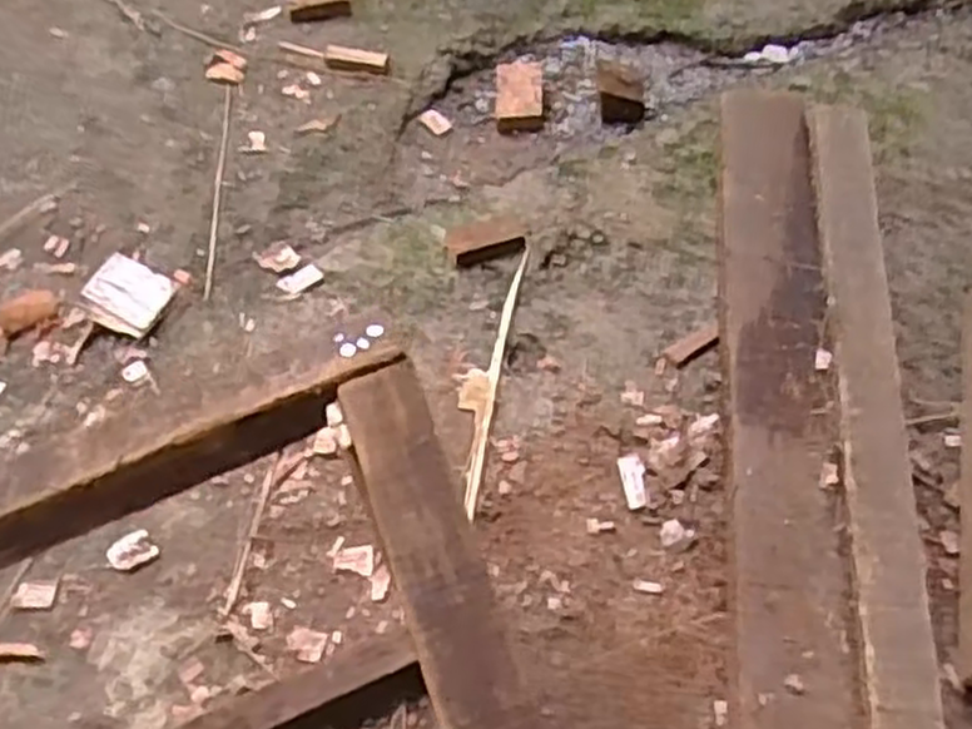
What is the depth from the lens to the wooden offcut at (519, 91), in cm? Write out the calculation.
Edge pixels: (519, 59), (519, 130)
Actual size across the view: about 6.2 cm
Apparent size = 130 - 59 = 71 px
Focal length: about 990 px
Depth = focal length * actual size / apparent size = 990 * 6.2 / 71 = 86.5 cm
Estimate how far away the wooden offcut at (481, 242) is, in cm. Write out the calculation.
Edge pixels: (446, 251), (526, 228)
Actual size across the view: about 6.3 cm
Apparent size = sqrt((526 - 446)^2 + (251 - 228)^2) = 83 px
Depth = focal length * actual size / apparent size = 990 * 6.3 / 83 = 75.1 cm
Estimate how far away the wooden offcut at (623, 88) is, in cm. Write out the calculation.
Edge pixels: (614, 60), (614, 124)
Actual size across the view: about 5.4 cm
Apparent size = 124 - 60 = 64 px
Depth = focal length * actual size / apparent size = 990 * 5.4 / 64 = 83.5 cm
